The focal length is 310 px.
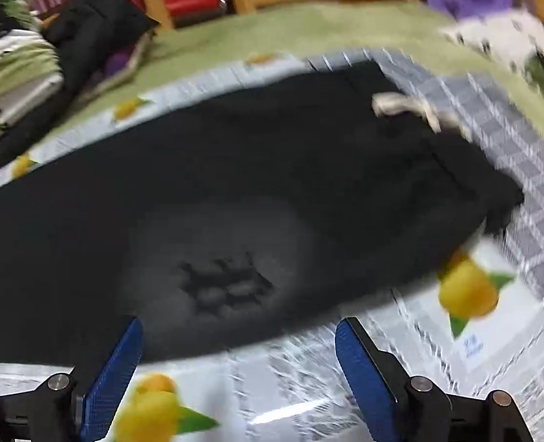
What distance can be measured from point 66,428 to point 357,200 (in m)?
0.242

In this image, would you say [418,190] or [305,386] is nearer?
[305,386]

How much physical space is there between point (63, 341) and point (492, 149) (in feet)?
1.612

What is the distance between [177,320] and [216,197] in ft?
0.372

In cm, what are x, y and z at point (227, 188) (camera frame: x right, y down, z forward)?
(-4.0, -2.9, 27.4)

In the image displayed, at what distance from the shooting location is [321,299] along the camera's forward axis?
20.3 centimetres

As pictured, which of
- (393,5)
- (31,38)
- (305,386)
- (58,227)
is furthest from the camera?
(393,5)

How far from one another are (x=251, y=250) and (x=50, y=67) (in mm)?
645

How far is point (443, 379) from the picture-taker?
0.154 m

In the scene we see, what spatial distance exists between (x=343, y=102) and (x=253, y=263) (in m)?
0.238

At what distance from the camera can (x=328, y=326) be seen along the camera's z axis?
199mm

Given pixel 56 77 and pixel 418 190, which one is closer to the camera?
pixel 418 190

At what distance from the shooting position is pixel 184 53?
0.676 m

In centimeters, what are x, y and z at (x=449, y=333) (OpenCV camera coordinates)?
(12.4, 7.3, 17.5)

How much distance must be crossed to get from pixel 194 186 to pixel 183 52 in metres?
0.580

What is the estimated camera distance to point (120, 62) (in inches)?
23.53

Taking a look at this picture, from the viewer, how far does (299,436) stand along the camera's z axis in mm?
149

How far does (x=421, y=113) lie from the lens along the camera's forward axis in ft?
0.984

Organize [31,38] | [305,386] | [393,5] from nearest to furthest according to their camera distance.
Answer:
[305,386] → [31,38] → [393,5]

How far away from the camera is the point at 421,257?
0.205m

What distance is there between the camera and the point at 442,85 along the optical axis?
351 mm

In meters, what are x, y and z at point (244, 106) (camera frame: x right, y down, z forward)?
(-0.033, -0.148, 0.378)

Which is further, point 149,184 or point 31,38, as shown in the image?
point 31,38
